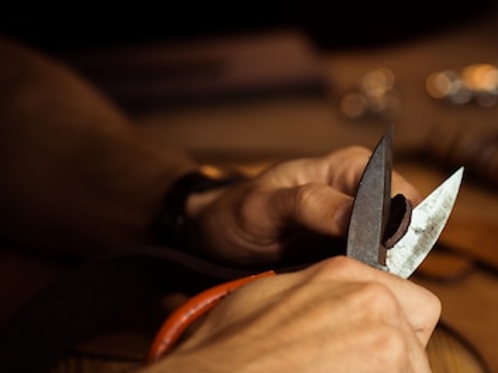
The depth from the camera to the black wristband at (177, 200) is 0.845 meters.
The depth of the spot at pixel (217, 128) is 1.106 meters.
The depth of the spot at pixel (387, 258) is 0.697 meters.
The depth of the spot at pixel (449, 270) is 0.887 meters.
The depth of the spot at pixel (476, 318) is 0.851 meters.
